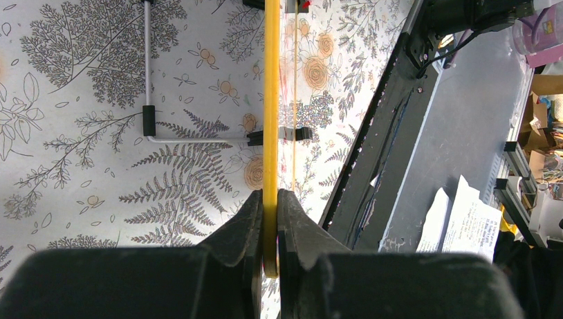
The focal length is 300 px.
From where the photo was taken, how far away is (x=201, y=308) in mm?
33

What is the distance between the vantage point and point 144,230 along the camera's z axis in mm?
260

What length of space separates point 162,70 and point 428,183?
1.606ft

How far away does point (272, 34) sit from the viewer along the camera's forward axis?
0.10m

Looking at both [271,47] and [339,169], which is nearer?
[271,47]

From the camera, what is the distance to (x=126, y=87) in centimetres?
24.7

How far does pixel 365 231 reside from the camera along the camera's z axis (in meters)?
0.44

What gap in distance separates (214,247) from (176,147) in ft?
0.71

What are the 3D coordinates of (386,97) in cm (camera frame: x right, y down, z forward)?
(16.4, -9.7, 46.4)

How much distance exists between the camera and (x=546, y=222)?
2.893 ft

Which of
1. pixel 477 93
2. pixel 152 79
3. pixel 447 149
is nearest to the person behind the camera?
pixel 152 79

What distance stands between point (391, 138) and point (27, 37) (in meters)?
0.45

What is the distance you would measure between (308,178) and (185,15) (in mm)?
224

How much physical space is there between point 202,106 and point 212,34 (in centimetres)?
7.2

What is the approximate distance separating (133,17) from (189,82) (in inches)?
2.68

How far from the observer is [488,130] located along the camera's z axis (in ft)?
2.34

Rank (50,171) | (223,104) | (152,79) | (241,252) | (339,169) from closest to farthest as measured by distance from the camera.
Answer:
(241,252) → (50,171) → (152,79) → (223,104) → (339,169)

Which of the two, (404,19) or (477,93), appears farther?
(477,93)

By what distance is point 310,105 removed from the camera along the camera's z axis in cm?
37.1

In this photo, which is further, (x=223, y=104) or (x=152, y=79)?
(x=223, y=104)

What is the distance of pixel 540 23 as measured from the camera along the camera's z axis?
28.63 inches

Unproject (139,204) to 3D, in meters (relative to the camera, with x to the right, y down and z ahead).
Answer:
(-0.124, 0.039, 0.257)

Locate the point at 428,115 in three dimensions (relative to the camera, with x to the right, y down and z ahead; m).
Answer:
(0.267, -0.079, 0.540)
